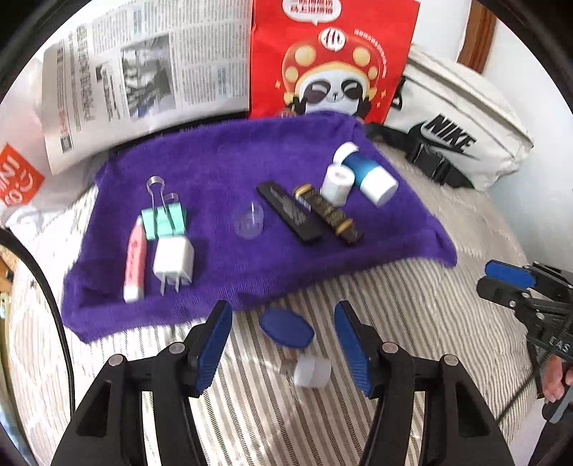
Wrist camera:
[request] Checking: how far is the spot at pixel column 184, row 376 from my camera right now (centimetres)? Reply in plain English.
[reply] Close to 6.3 cm.
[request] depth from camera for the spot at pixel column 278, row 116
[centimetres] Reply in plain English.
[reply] It's 26.2 cm away.
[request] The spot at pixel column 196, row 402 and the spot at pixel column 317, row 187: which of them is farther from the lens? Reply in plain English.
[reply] That would be the spot at pixel column 317, row 187.
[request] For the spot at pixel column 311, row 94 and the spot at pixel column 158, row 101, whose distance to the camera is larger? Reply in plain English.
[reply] That would be the spot at pixel column 311, row 94.
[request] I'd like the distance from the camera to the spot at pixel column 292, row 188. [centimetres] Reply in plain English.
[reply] The depth is 22.8 cm.
